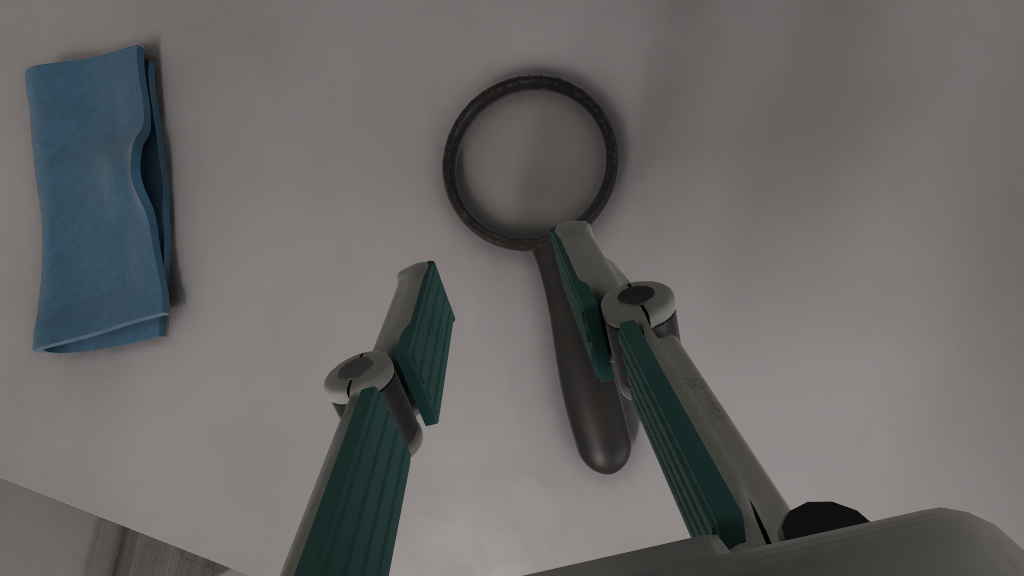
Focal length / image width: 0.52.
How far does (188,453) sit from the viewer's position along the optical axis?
29.3 centimetres

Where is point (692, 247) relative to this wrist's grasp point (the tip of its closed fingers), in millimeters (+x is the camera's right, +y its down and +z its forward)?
(86, -22, 77)

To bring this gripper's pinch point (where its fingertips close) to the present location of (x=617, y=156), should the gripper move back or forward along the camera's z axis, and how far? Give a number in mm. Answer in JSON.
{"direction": "forward", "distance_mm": 73}

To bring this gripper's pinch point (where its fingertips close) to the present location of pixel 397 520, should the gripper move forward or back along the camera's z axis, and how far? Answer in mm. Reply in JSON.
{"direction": "back", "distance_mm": 58}

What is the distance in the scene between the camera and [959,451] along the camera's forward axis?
224 mm

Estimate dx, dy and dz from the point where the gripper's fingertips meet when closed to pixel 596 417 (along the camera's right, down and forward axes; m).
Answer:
(0.040, 0.053, 0.063)

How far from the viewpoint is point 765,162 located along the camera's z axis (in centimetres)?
24.5

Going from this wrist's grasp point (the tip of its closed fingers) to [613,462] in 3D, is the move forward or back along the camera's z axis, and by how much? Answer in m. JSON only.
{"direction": "forward", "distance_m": 0.061}

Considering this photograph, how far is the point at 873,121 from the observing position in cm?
23.8

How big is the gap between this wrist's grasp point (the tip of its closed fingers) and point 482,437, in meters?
0.114

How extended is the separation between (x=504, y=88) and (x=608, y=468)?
0.181m

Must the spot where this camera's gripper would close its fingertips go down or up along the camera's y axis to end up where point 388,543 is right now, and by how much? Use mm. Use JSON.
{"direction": "down", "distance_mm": 48}

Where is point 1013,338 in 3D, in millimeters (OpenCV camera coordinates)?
(207, 21, 223)

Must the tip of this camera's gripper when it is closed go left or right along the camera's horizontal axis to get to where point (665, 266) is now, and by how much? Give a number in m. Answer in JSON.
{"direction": "right", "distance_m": 0.074}

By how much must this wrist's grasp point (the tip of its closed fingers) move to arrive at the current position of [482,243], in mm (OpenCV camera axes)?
(-12, -25, 96)

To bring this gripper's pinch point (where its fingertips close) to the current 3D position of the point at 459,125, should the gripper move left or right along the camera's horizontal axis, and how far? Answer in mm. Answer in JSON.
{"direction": "left", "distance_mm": 22}

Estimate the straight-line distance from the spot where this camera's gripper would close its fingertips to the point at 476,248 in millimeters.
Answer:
100

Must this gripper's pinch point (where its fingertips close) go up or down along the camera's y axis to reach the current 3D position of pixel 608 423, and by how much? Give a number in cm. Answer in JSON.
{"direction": "down", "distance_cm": 5.6}
